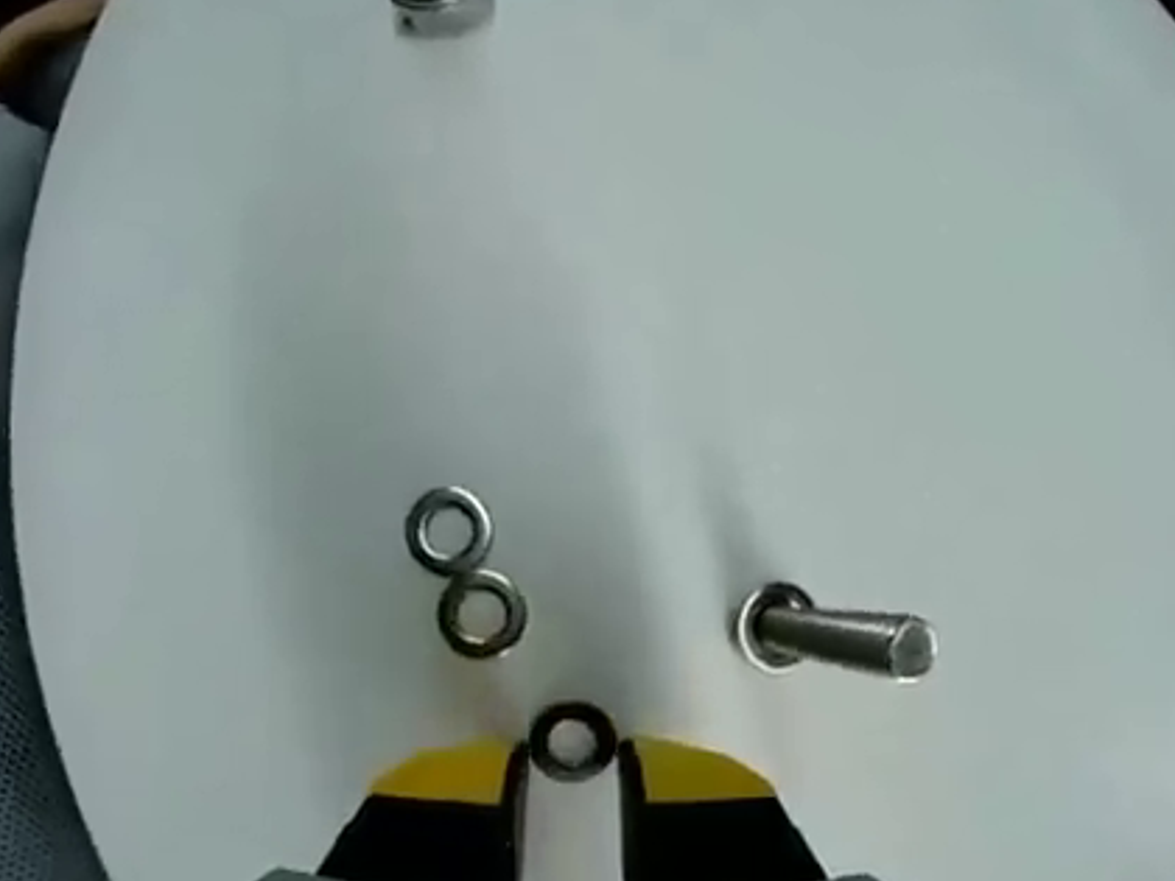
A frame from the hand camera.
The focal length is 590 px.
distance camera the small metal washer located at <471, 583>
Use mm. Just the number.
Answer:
129
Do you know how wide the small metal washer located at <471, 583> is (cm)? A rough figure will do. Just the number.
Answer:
2
